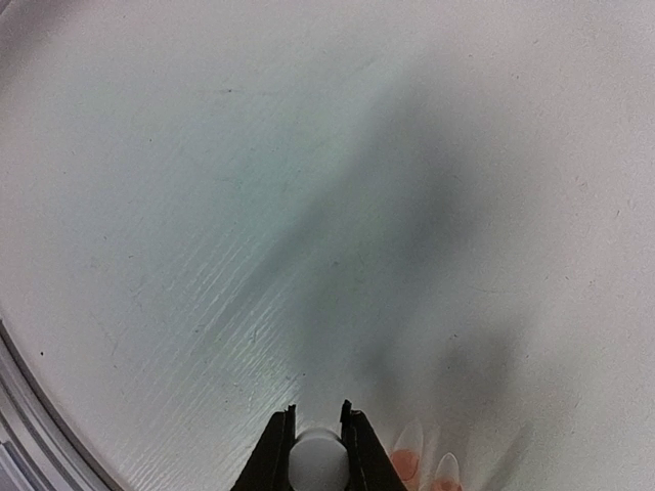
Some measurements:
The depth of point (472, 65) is 13.8 cm.
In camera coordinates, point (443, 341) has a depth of 13.2 cm.
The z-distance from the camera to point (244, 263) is 14.6 cm.
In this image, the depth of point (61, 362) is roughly 15.8 cm.
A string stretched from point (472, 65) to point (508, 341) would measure 12.3 cm.
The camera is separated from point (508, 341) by 12.8 cm.
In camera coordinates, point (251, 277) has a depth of 14.5 cm.
